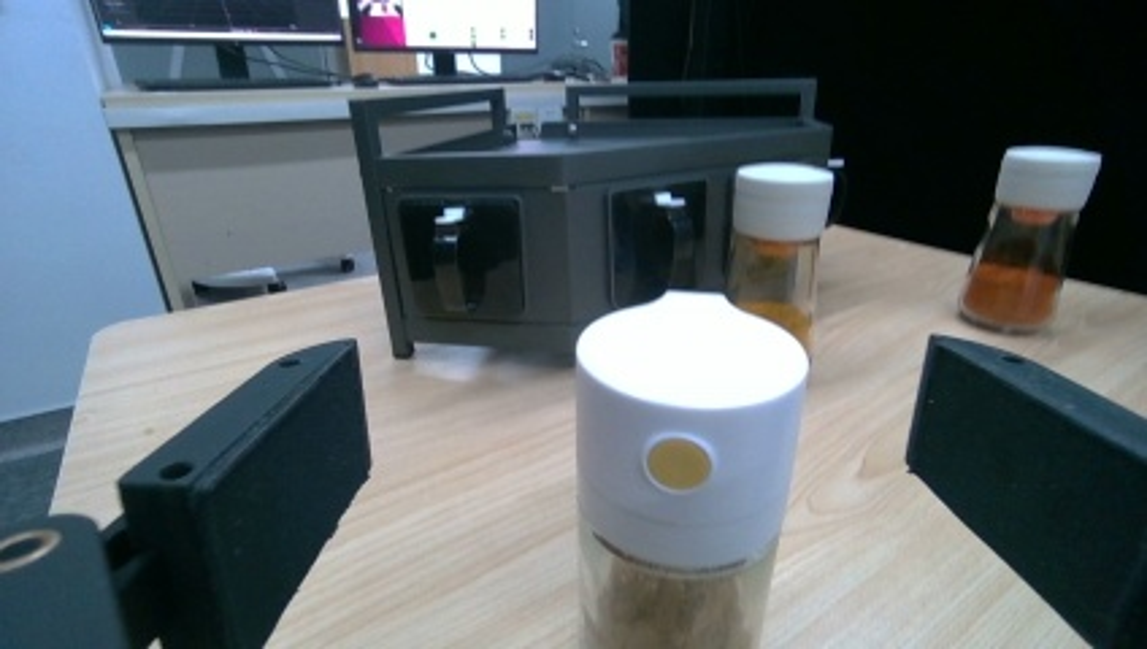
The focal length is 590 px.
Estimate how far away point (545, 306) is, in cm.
42.2
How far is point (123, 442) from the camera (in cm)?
36.7
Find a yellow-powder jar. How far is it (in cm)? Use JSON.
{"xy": [777, 247], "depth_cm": 40.0}
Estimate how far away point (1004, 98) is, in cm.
104.5
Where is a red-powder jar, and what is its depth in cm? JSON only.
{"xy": [1032, 236], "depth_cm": 50.9}
